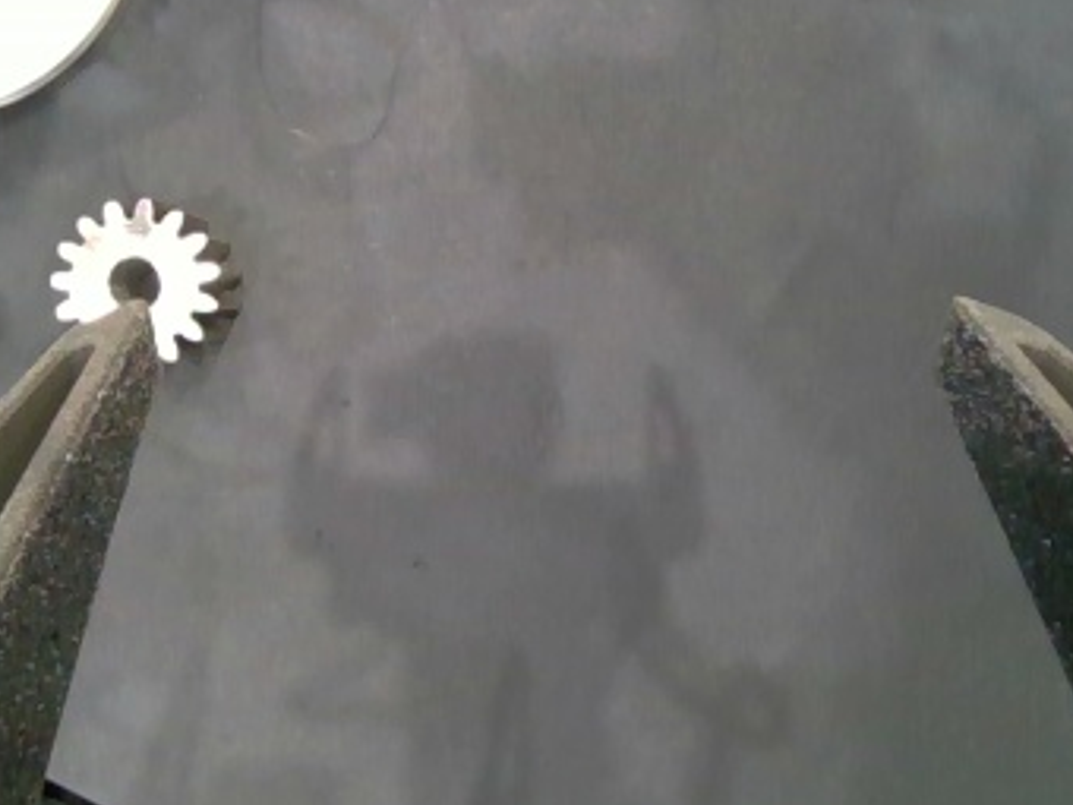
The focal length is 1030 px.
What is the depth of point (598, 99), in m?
0.325
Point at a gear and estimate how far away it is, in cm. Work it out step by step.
Location: (146, 257)
Edge pixels: (65, 243), (235, 312)
Size in pixels = √((235 - 65)² + (312 - 243)²) = 183 px
Real size ≈ 5.7 cm
Depth = focal length × real size / size in pixels = 1030 × 5.7 / 183 = 32.1 cm
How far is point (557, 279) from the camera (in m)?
0.329
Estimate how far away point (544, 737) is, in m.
0.337
